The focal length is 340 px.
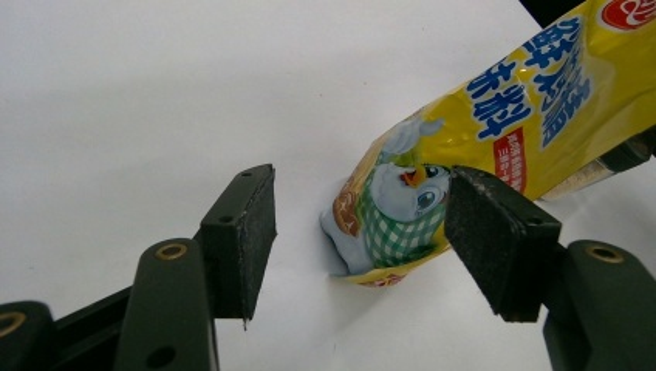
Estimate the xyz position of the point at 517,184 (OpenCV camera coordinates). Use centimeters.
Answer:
(6.0, 0.0, 10.6)

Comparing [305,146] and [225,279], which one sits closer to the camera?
[225,279]

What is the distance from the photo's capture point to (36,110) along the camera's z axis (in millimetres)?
173

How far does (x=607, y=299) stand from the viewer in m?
0.055

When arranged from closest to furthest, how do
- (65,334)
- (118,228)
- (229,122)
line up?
(65,334), (118,228), (229,122)

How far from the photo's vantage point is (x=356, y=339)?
190 mm

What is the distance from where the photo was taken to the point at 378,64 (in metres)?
0.317

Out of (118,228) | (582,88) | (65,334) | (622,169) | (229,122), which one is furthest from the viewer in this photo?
(622,169)

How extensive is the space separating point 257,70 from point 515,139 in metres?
0.188

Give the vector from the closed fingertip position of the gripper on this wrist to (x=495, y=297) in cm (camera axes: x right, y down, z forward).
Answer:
(3.0, 2.4, -3.3)

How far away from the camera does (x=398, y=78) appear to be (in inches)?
12.62

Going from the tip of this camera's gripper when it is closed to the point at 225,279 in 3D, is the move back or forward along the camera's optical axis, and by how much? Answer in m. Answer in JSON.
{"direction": "back", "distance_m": 0.036}

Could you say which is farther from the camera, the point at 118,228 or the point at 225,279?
the point at 118,228

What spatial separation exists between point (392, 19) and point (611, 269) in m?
0.362

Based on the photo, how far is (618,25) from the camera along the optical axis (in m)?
0.107

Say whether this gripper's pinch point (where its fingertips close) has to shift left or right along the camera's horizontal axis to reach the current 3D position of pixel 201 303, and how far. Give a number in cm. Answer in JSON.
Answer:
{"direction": "left", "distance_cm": 3.1}

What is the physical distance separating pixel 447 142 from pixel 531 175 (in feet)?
0.163

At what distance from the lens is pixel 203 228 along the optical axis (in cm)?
7.3

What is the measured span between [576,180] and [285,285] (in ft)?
0.900

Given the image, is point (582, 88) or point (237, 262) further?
point (582, 88)

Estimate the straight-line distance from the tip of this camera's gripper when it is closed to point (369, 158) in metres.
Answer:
0.085

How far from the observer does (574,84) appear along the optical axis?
0.106m

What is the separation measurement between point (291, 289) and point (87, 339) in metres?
0.131

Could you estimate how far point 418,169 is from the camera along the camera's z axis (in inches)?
6.20

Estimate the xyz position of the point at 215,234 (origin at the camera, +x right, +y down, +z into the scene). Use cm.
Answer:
(-2.4, 1.1, 7.3)

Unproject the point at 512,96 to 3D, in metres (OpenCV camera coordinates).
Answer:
(0.075, -0.036, 0.136)

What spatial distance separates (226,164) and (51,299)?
10.4 centimetres
